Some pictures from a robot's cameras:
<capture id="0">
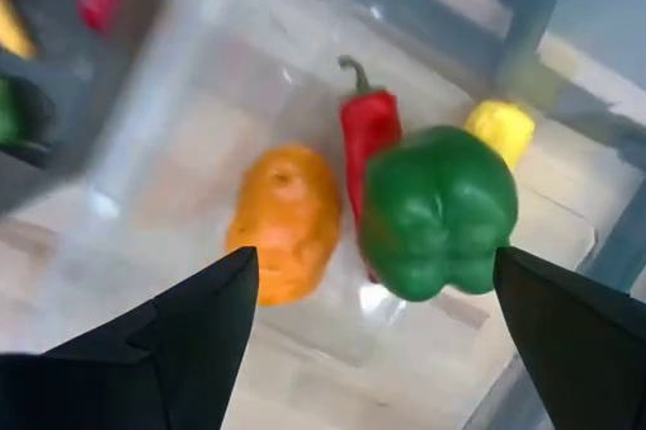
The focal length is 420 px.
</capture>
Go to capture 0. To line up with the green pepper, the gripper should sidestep right.
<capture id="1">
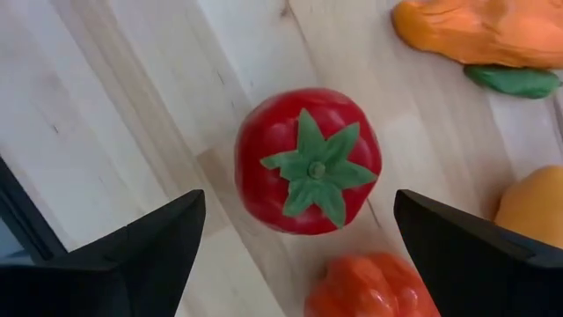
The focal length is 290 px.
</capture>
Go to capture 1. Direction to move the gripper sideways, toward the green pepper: right.
